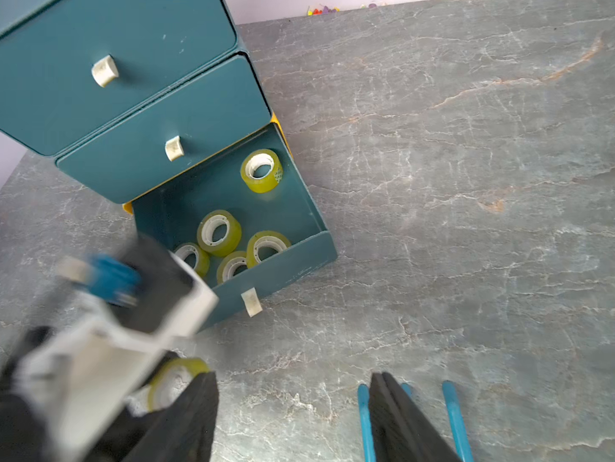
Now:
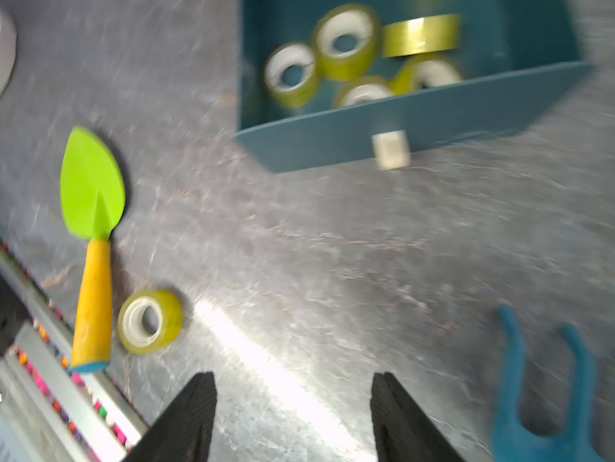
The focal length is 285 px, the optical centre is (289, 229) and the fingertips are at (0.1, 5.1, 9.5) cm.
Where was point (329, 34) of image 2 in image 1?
[206, 231]
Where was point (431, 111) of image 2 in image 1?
[270, 270]
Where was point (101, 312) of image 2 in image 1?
out of view
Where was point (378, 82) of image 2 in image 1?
[241, 255]
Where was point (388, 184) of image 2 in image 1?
[268, 319]
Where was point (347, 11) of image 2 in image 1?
[213, 216]
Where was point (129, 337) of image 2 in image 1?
out of view
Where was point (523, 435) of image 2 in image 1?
out of view
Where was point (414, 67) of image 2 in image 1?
[255, 243]
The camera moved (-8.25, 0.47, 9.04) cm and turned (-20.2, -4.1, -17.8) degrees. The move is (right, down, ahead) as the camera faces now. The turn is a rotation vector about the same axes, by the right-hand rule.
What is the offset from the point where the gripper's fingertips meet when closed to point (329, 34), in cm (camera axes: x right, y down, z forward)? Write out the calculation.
Match in image 1: (206, 231)
Lens distortion: small
Without the rotation = (206, 231) rotated by (20.2, 4.1, 17.8) degrees = (242, 104)
Shift in x = 242 - 329 = -87 px
Pixels from centre = 242 - 289 = -47 px
Depth = (focal length * move right - pixels from centre * move ahead) / shift = (285 * (-8.25) - (-47) * 9.04) / (-87) = (-2351.25 - (-424.88)) / (-87) = -1926.37 / (-87) = 22.1 cm
Right of the camera ≈ 3.1 cm
Down from the camera ≈ -14.1 cm
Offset = (right, down, depth) - fingertips = (3.1, -14.1, 22.1) - (0.1, 5.1, 9.5) = (3.0, -19.2, 12.6) cm
Would closing now pinch that exact spot? no
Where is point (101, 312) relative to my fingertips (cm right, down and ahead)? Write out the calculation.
Match in image 1: out of view, so can't triangulate
Depth by eye ≈ 22.6 cm
Right of the camera ≈ -14.9 cm
Down from the camera ≈ 6.1 cm
Offset = (right, down, depth) - fingertips = (-14.9, 6.1, 22.6) - (0.1, 5.1, 9.5) = (-15.0, 1.0, 13.1) cm
Would closing now pinch that exact spot? no
